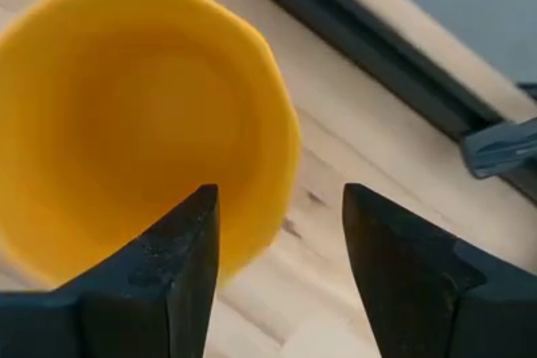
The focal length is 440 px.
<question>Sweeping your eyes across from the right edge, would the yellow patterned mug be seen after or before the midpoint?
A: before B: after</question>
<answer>B</answer>
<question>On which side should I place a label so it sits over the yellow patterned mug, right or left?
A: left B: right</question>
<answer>A</answer>
